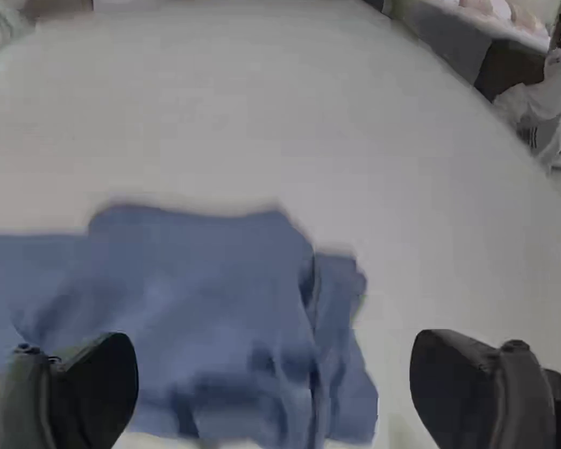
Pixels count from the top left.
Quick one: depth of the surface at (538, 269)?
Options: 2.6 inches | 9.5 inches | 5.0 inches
9.5 inches
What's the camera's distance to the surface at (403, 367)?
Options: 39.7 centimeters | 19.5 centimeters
19.5 centimeters
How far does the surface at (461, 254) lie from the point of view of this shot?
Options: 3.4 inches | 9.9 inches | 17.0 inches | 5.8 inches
9.9 inches
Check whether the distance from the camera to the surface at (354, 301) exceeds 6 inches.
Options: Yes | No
Yes
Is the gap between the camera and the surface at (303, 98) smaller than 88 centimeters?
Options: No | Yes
Yes
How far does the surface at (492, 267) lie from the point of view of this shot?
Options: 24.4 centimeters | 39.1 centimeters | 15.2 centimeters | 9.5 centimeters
24.4 centimeters
